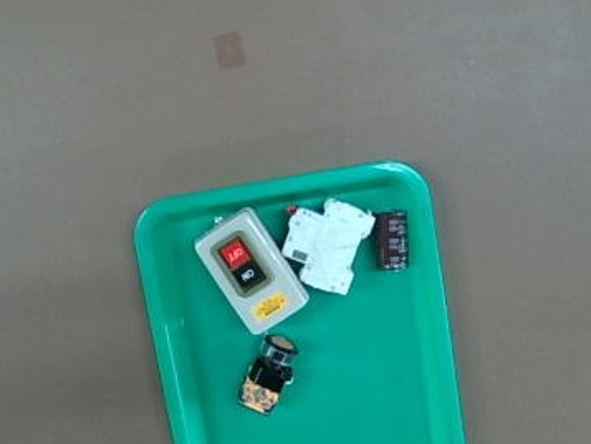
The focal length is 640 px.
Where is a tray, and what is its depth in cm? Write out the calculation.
Position in the image: (371, 410)
Endpoints: (161, 379), (448, 331)
Size in the image = √((448 − 161)² + (379 − 331)²) = 291 px
Real size ≈ 26.5 cm
Distance = focal length × real size / size in the image = 640 × 26.5 / 291 = 58.3 cm
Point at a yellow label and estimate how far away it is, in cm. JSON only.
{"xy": [272, 304], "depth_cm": 54.9}
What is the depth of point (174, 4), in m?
0.568
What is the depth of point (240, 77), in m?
0.574
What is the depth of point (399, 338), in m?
0.597
